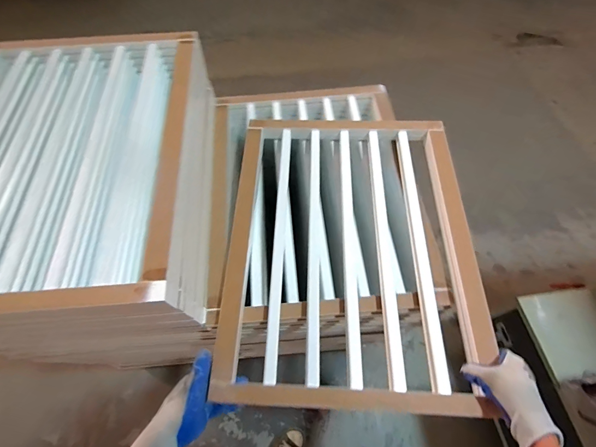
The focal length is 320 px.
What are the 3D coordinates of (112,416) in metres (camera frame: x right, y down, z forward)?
(-0.854, 0.890, 1.446)

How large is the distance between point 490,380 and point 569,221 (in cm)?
182.3

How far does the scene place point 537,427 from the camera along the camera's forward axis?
0.413 metres

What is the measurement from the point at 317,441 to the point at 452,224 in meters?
1.104

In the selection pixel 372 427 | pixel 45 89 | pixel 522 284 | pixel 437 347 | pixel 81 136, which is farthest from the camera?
pixel 522 284

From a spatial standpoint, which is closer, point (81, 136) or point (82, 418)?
point (81, 136)

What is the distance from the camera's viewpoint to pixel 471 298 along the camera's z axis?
0.581 meters

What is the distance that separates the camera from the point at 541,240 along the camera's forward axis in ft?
5.681

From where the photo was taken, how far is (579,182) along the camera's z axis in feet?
6.238

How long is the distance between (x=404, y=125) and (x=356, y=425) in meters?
1.169

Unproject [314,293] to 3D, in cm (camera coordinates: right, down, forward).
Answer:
(3.0, 12.7, 58.2)

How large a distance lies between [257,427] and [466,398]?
1.100 metres

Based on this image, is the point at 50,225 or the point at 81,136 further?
the point at 81,136

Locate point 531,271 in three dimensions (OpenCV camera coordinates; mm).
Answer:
(1125, 234, 1568)

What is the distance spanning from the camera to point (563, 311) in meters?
0.966

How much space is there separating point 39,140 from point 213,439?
47.81 inches

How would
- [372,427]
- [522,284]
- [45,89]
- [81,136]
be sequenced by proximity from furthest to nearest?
[522,284]
[372,427]
[45,89]
[81,136]

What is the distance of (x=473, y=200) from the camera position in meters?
2.341

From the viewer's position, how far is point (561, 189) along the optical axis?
1.971 m

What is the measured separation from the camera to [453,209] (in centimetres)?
66.6

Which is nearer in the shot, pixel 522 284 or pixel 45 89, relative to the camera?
pixel 45 89

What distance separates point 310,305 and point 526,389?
0.331 m

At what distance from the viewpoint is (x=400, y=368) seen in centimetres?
51.8
